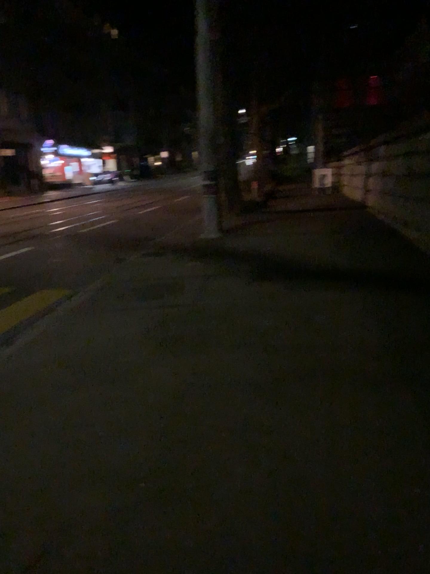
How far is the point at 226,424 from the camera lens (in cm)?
306

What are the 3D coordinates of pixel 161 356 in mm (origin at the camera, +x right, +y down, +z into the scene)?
(-477, 685, 4309)

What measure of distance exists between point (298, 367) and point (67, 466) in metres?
1.90

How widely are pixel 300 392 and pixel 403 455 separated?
0.91 metres

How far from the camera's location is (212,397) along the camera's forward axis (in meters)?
3.45

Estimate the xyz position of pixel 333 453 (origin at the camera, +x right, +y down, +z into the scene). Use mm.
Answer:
(666, 957, 2652)

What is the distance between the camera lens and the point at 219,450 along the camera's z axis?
2.77 m

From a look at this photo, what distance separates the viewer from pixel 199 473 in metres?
2.57

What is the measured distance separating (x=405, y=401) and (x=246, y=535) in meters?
1.60

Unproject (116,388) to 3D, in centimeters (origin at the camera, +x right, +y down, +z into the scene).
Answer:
(-77, 84, 375)

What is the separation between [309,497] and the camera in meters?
2.31

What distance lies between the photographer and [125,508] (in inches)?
91.4

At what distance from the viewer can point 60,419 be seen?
3.32m

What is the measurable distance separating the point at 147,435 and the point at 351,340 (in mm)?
2155

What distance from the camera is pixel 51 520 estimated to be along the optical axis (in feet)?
7.46

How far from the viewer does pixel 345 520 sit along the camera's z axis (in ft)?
7.04
